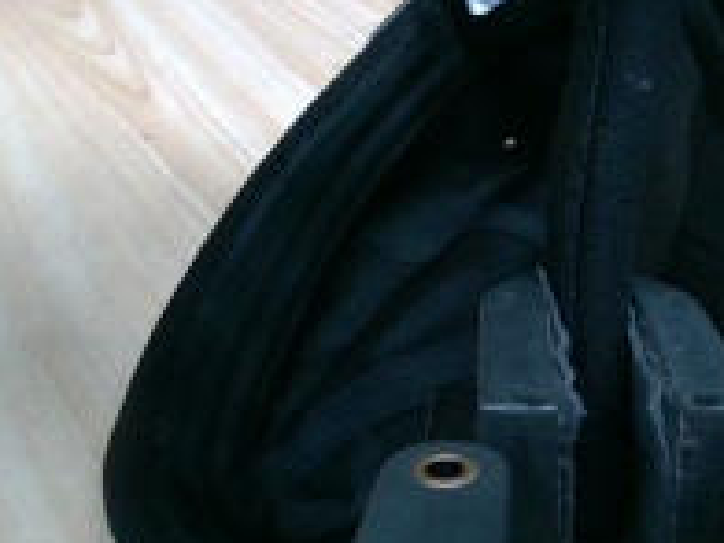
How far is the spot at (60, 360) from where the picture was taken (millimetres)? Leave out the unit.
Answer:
236
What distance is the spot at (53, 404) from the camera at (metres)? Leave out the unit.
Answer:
0.225
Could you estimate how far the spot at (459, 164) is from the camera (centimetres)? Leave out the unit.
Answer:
14.7
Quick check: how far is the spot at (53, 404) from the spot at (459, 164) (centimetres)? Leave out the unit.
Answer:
13.6
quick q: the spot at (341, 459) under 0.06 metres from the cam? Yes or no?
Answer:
No.
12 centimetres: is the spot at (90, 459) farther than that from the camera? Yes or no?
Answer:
Yes.
